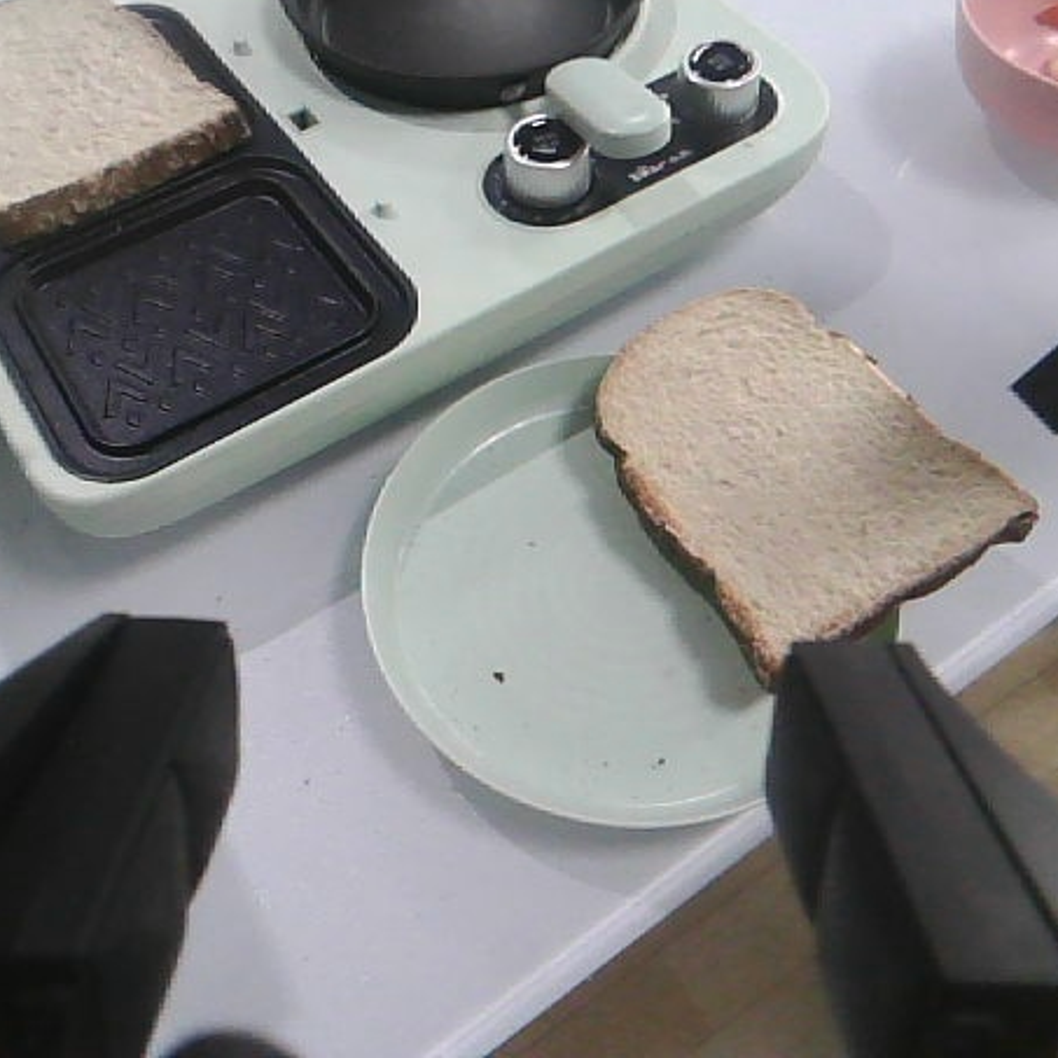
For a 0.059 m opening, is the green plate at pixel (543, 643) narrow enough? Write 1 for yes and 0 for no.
0
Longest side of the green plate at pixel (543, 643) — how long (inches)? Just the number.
6.4
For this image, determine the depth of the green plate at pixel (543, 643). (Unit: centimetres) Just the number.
39.8
